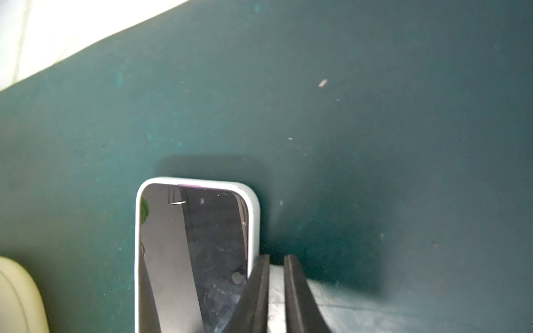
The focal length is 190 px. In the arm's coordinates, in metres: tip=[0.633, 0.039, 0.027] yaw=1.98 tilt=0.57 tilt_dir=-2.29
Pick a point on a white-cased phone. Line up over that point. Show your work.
White-cased phone: at (196, 245)
Where the gripper would land: (272, 269)
Gap right in the image ≈ -0.043 m
Gap up in the image ≈ 0.008 m
Image right, in the arm's axes = (cos(yaw), sin(yaw)) = (cos(1.98), sin(1.98)) = (-0.398, 0.917)
Image up, in the arm's axes = (-sin(yaw), cos(yaw)) = (-0.917, -0.398)
Move = gap right × image right + gap up × image up = -0.043 × (-0.398, 0.917) + 0.008 × (-0.917, -0.398) = (0.010, -0.043) m
Goal = tip + move = (0.633, 0.039) + (0.010, -0.043) = (0.643, -0.004) m
Length of the move = √(0.010² + (-0.043)²) = 0.044 m
Lined up before moving (within 0.02 m)? 0.044 ≥ 0.02, so no
